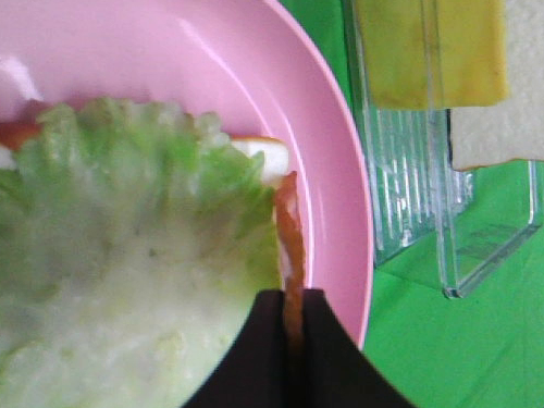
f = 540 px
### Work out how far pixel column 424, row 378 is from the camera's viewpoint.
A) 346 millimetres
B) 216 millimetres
A

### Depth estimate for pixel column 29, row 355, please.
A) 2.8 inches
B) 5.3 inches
B

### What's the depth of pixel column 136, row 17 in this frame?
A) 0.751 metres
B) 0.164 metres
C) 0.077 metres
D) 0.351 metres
B

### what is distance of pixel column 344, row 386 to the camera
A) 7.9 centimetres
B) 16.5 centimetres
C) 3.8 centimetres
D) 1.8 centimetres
A

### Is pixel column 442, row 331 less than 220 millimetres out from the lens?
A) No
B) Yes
A

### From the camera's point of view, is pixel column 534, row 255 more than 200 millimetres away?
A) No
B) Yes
B

